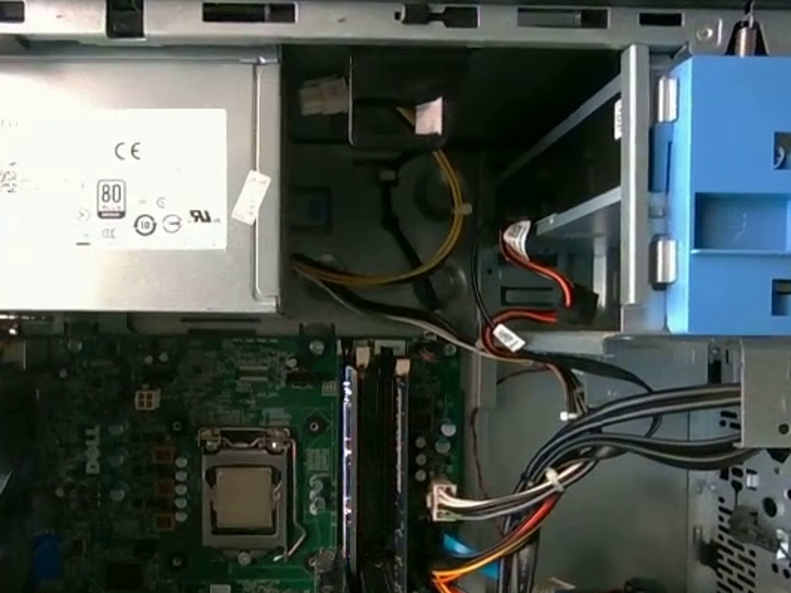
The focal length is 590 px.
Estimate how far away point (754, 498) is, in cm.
30.2
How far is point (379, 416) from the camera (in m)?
0.313
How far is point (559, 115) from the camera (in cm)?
25.1
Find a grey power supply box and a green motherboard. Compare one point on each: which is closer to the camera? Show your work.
Grey power supply box: pixel (90, 179), depth ≈ 18.0 cm
Green motherboard: pixel (186, 499), depth ≈ 32.0 cm
Compare the depths: 18.0 < 32.0
Closer to the camera: grey power supply box
